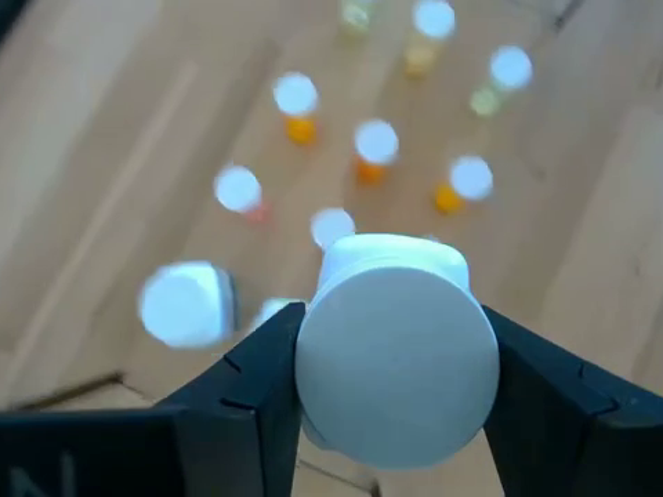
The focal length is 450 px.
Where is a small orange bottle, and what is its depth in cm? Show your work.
Location: (296, 95)
Opposite edges: (279, 108), (315, 108)
Size in pixels = 315 - 279 = 36 px
Physical size ≈ 2.3 cm
Distance from the camera = focal length · physical size / size in pixels = 450 · 2.3 / 36 = 28.8 cm
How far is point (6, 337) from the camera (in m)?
0.362
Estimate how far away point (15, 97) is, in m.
0.385
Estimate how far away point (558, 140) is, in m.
0.407
